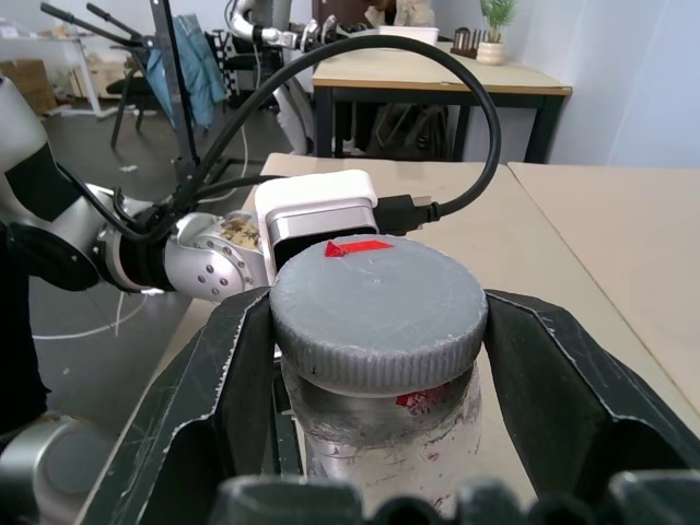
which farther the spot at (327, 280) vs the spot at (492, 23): The spot at (492, 23)
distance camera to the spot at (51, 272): 0.298 m
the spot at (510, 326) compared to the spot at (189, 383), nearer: The spot at (189, 383)
